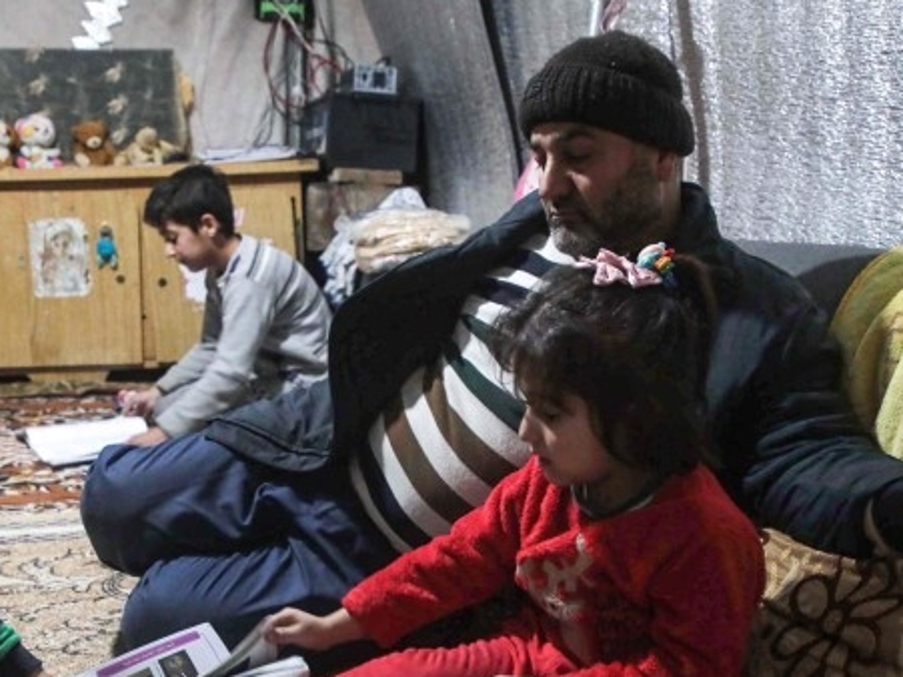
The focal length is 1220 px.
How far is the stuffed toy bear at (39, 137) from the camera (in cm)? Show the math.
Edges: (37, 112), (37, 169)
Physical size ≈ 18.8 cm
Apparent size = 169 − 112 = 57 px
Distance from the camera = focal length × physical size ÷ apparent size = 1220 × 18.8 ÷ 57 = 402.4 cm
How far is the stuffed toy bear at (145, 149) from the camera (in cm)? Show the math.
Edges: (116, 156), (183, 156)
Physical size ≈ 23.0 cm
Apparent size = 183 − 116 = 67 px
Distance from the camera = focal length × physical size ÷ apparent size = 1220 × 23.0 ÷ 67 = 418.8 cm
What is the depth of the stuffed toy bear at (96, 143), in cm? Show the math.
Edges: (93, 119), (93, 166)
Physical size ≈ 16.0 cm
Apparent size = 166 − 119 = 47 px
Distance from the camera = focal length × physical size ÷ apparent size = 1220 × 16.0 ÷ 47 = 415.3 cm
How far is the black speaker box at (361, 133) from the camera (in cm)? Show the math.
Edges: (300, 124), (423, 136)
Physical size ≈ 38.9 cm
Apparent size = √((423 − 300)² + (136 − 124)²) = 124 px
Distance from the camera = focal length × physical size ÷ apparent size = 1220 × 38.9 ÷ 124 = 382.7 cm
